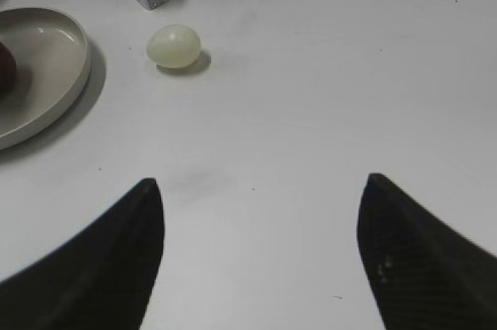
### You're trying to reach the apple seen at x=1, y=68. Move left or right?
Left

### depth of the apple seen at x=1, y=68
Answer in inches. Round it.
16 in

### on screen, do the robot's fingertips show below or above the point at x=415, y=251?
Above

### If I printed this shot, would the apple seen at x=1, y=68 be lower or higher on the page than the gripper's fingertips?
Higher

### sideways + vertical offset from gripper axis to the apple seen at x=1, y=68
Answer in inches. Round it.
Left: 10 in, down: 2 in

